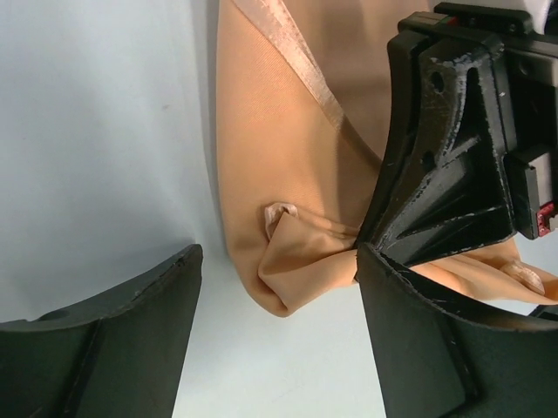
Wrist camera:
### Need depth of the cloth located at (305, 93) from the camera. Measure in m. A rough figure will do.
~0.18 metres.

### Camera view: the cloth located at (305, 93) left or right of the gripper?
Right.

